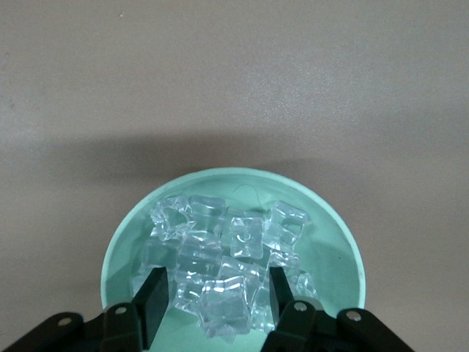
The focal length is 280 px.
Query: Is the ice cube near 286,221 less than 50 mm wide?
Result: Yes.
Query: If the green bowl near 326,247 marks the destination, how far should the ice cube near 286,221 travel left/right, up/down and forward/back as the camera sees it?
Result: 22 mm right / 14 mm down / 8 mm back.
